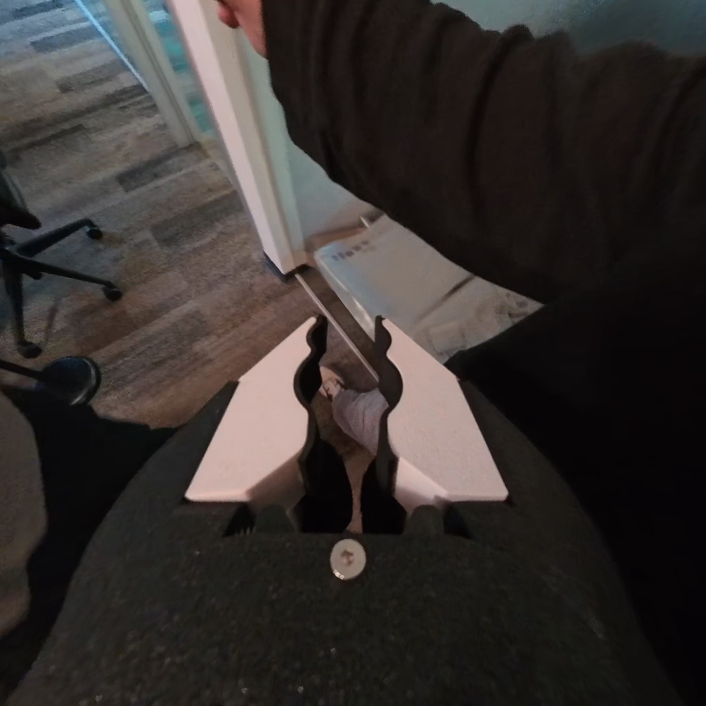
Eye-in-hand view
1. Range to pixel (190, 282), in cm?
Pixel (190, 282) sits about 142.4 centimeters away.
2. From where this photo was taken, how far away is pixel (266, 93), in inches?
Maybe 29.6 inches.
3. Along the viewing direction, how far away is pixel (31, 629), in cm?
Around 17.1 centimeters.
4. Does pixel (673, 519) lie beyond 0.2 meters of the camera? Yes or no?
no
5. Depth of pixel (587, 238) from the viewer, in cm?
It's roughly 15.6 centimeters from the lens.
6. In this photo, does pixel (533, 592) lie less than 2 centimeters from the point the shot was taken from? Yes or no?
no
